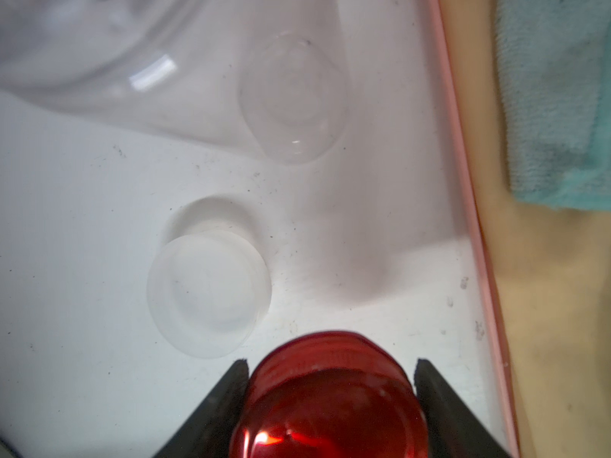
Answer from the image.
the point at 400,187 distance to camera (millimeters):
127
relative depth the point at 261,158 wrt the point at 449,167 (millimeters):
24
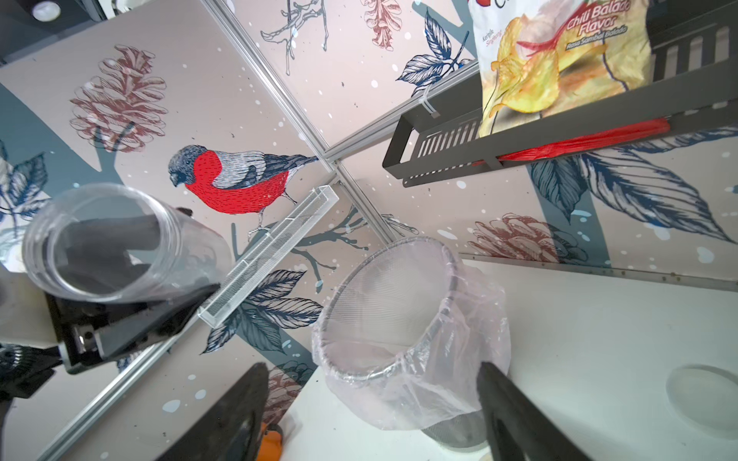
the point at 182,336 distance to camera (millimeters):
666
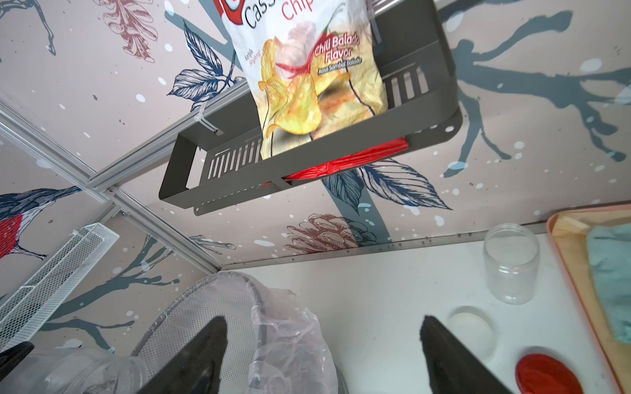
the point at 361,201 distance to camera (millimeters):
519
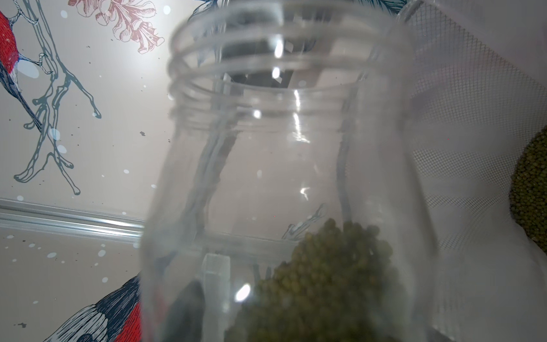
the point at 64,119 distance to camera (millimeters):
414
